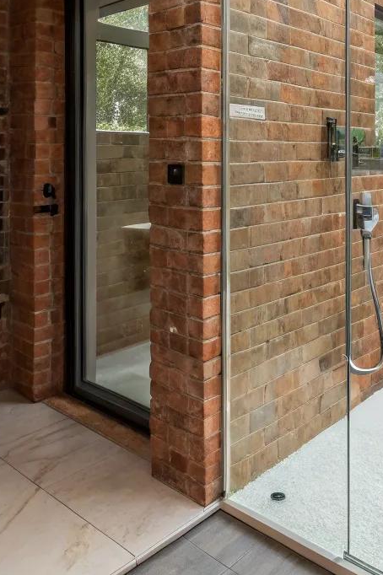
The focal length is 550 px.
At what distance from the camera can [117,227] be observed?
9.03 feet

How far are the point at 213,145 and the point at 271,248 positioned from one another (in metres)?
0.46

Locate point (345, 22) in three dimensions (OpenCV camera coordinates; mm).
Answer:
(538, -920, 1748)

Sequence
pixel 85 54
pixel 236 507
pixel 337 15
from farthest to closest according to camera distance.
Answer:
pixel 85 54
pixel 236 507
pixel 337 15

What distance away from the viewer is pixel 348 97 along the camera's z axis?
180 centimetres

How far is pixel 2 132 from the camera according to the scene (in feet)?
9.81

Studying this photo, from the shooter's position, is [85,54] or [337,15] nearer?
[337,15]

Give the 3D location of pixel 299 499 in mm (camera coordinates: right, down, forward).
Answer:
(390, 706, 2176)

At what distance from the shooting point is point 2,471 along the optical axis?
8.30ft

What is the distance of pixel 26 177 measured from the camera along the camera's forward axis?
2.91 m

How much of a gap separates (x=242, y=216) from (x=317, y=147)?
38cm

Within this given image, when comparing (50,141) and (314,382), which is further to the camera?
(50,141)

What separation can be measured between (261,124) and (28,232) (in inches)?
58.6

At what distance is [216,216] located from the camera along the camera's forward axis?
2017mm

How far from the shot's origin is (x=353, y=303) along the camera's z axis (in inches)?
75.7

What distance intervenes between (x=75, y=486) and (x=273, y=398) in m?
0.82

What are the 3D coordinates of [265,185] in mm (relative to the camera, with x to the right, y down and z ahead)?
(280, -388, 2056)

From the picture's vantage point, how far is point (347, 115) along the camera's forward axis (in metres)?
1.83

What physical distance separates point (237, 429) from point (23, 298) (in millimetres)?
1422

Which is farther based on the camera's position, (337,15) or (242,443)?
(242,443)

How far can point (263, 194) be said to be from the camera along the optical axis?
2.06 m

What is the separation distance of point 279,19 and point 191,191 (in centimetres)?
74

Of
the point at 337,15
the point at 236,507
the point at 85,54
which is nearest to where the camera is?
the point at 337,15
